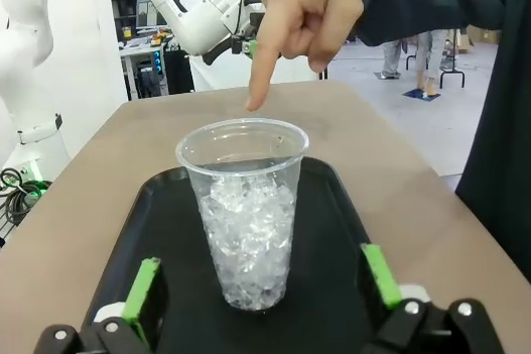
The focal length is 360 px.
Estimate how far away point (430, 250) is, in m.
0.321
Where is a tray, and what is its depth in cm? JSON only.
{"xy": [316, 329], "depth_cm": 26.1}
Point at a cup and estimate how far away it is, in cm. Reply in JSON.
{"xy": [238, 218], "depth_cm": 23.7}
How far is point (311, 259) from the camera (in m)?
0.339
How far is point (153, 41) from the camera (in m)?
2.741
